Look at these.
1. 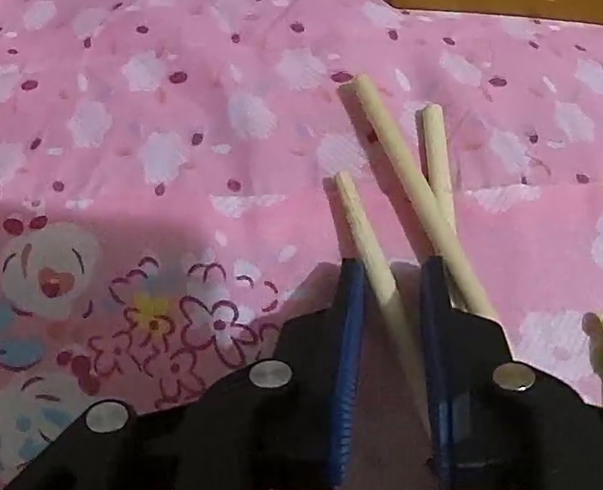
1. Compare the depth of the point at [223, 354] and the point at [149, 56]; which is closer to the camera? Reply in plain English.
Closer: the point at [223, 354]
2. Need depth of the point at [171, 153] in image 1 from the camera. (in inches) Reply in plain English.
Looks like 5.7 inches.
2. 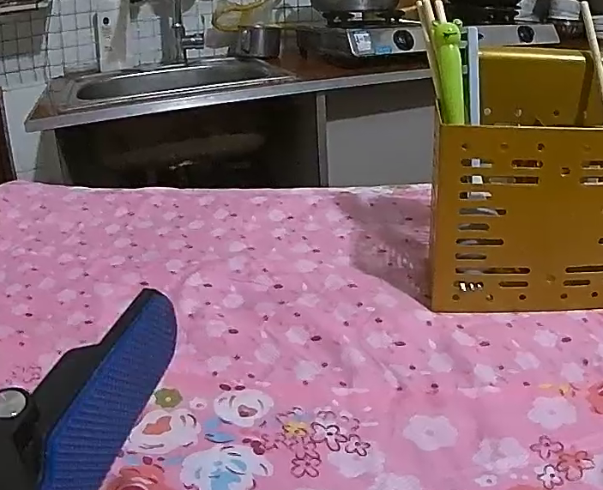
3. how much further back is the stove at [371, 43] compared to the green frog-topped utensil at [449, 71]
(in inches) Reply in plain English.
32.2 inches, approximately.
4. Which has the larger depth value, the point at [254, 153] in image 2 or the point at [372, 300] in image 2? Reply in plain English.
I'd go with the point at [254, 153] in image 2.
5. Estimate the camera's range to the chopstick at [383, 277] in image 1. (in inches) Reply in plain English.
Approximately 5.1 inches.
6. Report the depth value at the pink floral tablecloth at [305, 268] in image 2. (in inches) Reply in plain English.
15.5 inches.
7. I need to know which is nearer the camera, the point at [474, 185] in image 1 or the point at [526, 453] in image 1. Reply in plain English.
The point at [526, 453] in image 1 is closest.
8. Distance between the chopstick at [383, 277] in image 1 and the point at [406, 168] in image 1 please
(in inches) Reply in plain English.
approx 1.2 inches
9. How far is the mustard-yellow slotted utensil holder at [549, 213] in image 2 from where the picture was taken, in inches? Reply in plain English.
I'd estimate 11.7 inches.
